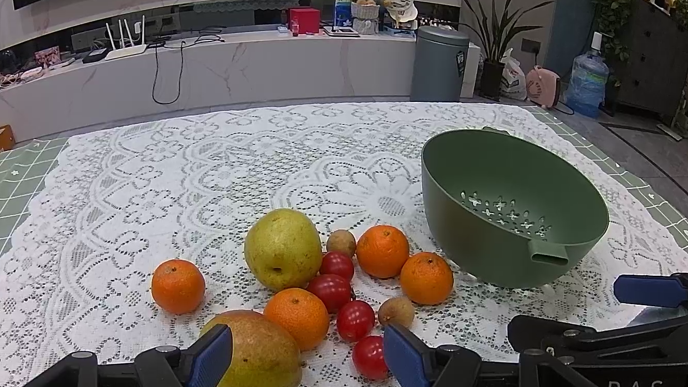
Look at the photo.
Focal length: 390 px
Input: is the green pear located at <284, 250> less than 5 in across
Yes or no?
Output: Yes.
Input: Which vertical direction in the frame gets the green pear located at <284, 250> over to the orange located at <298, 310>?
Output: down
